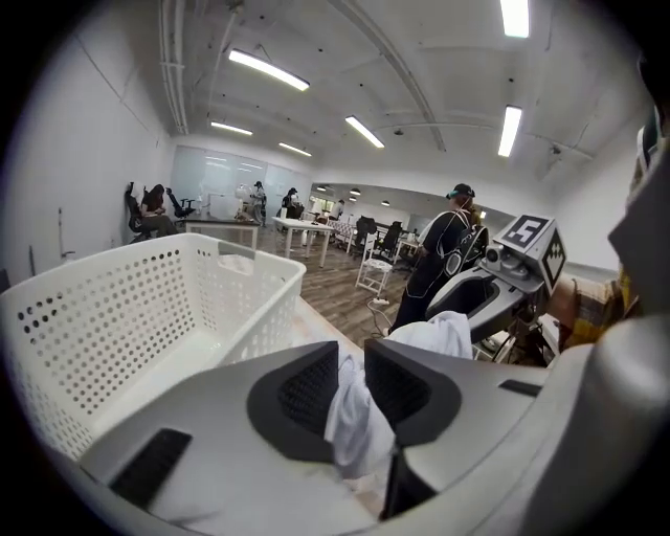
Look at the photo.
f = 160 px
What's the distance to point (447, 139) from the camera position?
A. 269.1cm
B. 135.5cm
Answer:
A
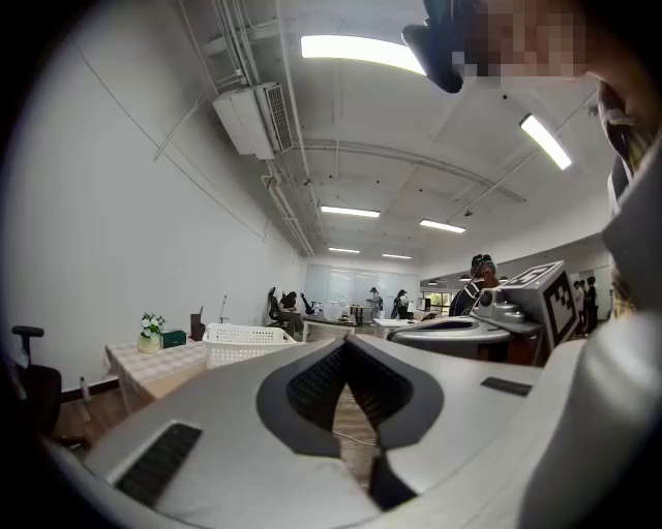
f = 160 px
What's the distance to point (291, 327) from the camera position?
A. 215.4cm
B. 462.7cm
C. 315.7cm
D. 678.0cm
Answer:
C
